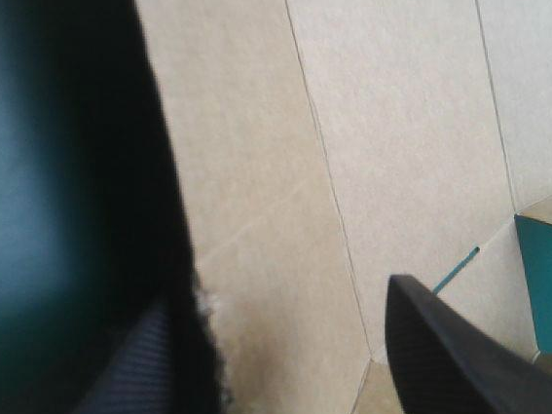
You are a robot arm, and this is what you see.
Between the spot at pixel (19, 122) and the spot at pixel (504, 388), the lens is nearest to the spot at pixel (504, 388).
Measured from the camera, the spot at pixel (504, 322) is 31 cm away.
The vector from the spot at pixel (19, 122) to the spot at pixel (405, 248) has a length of 17 cm.
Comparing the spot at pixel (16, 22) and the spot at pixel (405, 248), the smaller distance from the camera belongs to the spot at pixel (16, 22).
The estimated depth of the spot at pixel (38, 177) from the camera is 12 cm.
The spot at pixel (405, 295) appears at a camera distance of 10 cm.
